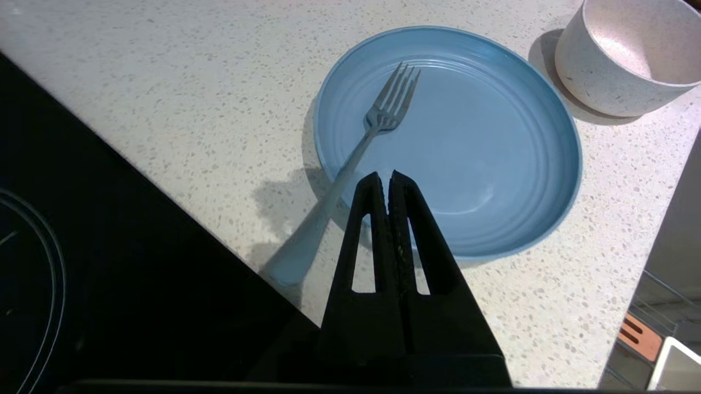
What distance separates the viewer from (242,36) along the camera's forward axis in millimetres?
295

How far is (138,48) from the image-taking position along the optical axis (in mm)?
276

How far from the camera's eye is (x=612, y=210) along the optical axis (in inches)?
10.93

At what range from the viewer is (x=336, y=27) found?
31.8 centimetres

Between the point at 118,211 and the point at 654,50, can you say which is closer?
the point at 118,211

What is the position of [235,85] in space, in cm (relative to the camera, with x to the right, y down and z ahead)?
(-8.9, -9.2, 27.6)

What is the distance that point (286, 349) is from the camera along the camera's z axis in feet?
0.681

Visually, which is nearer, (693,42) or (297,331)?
(297,331)

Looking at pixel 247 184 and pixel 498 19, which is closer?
pixel 247 184

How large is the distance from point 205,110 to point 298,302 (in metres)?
0.158

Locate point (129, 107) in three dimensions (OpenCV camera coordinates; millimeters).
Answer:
(-160, -70, 255)

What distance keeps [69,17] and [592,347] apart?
0.458 m

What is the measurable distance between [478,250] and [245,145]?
17.8cm

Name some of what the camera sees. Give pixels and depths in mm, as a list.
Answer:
- speckled counter [165, 110]: 258 mm

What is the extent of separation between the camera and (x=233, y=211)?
9.31 inches

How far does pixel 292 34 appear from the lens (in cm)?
30.5

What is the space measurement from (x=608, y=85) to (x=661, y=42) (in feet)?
0.300

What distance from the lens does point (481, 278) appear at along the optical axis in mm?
242
